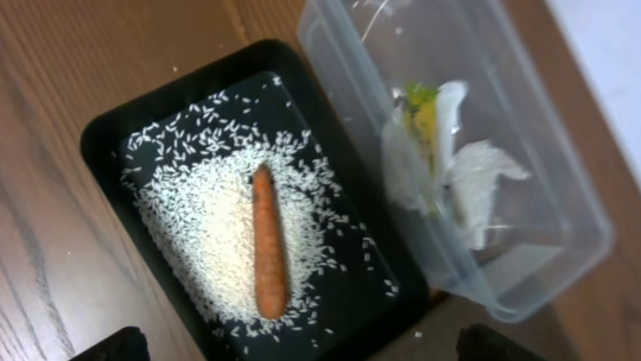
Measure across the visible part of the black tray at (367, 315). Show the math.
True size ≈ 20.2 cm
Opposite edges: (162, 285), (361, 165)
Apparent size = √((361 − 162)² + (285 − 165)²) = 232 px
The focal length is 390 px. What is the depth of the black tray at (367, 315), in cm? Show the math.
Depth = focal length × true size / apparent size = 390 × 20.2 / 232 = 34.0 cm
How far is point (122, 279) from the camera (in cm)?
31.8
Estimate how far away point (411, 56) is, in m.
0.396
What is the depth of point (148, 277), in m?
0.323
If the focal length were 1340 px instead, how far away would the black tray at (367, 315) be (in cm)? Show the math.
Depth = focal length × true size / apparent size = 1340 × 20.2 / 232 = 116.7 cm
